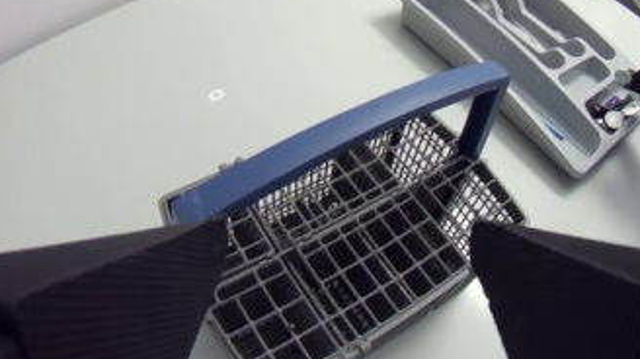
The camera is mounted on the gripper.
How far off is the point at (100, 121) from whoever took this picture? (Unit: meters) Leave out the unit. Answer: 0.467
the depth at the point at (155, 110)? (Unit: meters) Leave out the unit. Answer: 0.484
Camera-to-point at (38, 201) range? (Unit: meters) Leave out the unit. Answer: 0.401
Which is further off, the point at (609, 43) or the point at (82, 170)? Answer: point at (609, 43)
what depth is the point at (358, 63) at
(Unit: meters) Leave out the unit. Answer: 0.554
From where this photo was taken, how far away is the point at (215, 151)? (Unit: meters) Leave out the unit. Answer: 0.458
